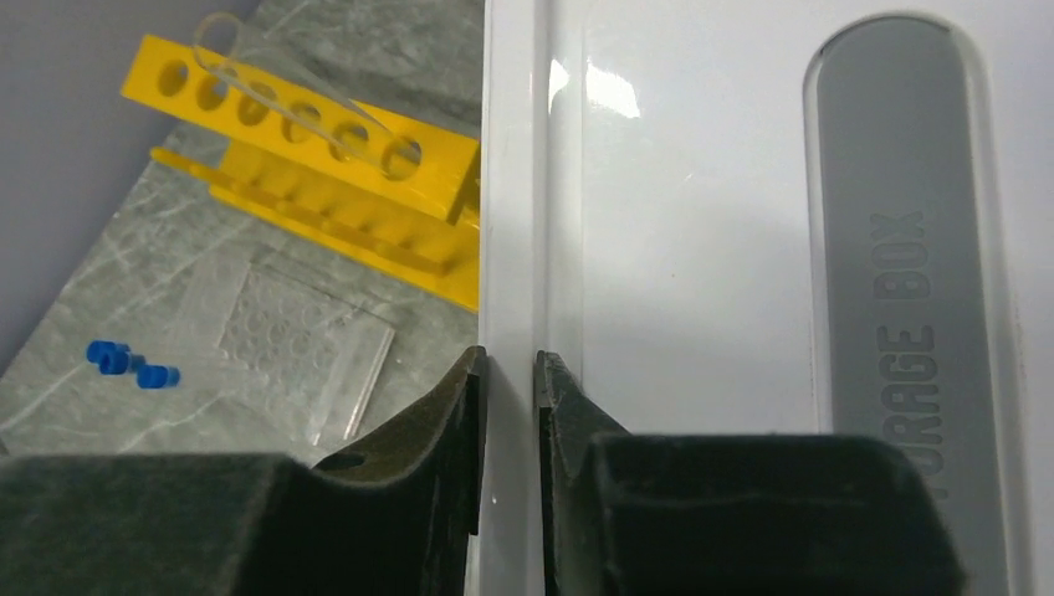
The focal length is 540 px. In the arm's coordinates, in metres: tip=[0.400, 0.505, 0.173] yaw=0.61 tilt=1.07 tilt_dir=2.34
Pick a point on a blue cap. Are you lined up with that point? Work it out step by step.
Blue cap: pixel (155, 378)
Going straight down, the gripper lands at: (516, 363)
Error right in the image ≈ -0.225 m
Error up in the image ≈ 0.000 m
Image right, in the arm's axes = (cos(yaw), sin(yaw)) = (cos(0.61), sin(0.61)) = (0.820, 0.573)
Image up, in the arm's axes = (-sin(yaw), cos(yaw)) = (-0.573, 0.820)
Move = error right × image right + error up × image up = -0.225 × (0.820, 0.573) + 0.000 × (-0.573, 0.820) = (-0.184, -0.129) m
Goal = tip + move = (0.400, 0.505) + (-0.184, -0.129) = (0.216, 0.376) m
Distance to move = √((-0.184)² + (-0.129)²) = 0.225 m
Lined up (within 0.02 m)? 0.225 ≥ 0.02, so no
